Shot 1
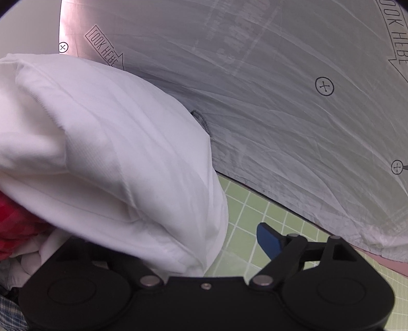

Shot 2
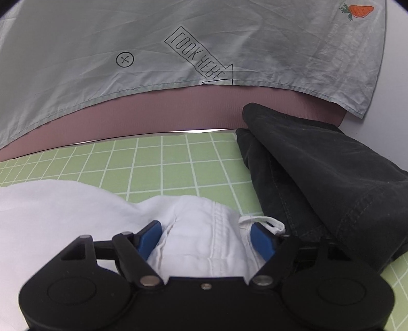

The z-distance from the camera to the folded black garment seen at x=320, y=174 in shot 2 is 12.3 centimeters.
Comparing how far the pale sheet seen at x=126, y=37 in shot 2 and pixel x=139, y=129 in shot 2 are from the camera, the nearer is the pale sheet seen at x=126, y=37 in shot 2.
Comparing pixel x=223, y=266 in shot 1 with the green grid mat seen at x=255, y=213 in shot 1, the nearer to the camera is pixel x=223, y=266 in shot 1.
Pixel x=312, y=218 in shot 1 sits 30.4 centimeters from the camera.
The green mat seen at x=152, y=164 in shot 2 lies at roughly 24.4 centimeters from the camera.
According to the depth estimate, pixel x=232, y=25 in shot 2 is 24.6 centimeters from the camera.
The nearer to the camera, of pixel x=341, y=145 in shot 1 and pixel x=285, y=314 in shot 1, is pixel x=285, y=314 in shot 1.
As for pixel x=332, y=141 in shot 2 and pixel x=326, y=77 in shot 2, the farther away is pixel x=326, y=77 in shot 2.
